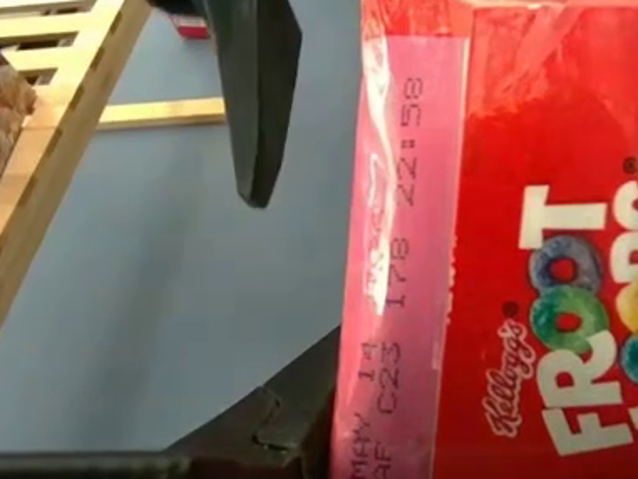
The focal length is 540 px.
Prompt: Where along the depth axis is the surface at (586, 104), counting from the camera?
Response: That's 57 millimeters.

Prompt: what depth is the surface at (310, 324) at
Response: It's 351 millimeters away.

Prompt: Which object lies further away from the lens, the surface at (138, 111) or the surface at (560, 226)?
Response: The surface at (138, 111), by depth.

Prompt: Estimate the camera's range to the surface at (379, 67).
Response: I'd say 65 millimeters.

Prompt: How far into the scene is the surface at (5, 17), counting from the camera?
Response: 314 millimeters or so.

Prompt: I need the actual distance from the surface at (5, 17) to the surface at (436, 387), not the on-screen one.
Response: About 337 millimeters, straight-line.

